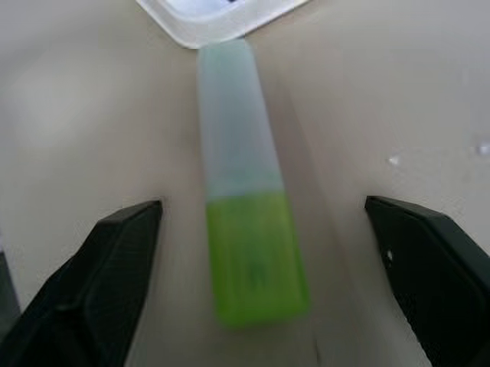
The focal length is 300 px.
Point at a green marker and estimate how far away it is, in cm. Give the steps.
Pixel: (243, 199)
Edge pixels: (206, 189), (281, 175)
Span in the image = √((281 - 206)² + (189 - 175)²) = 76 px
Real span ≈ 2.5 cm
Depth = focal length × real span / span in the image = 300 × 2.5 / 76 = 9.9 cm
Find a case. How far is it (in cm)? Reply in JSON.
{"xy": [223, 19], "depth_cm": 13.1}
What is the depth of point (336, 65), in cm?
13.1
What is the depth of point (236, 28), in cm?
13.7
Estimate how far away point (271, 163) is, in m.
0.100
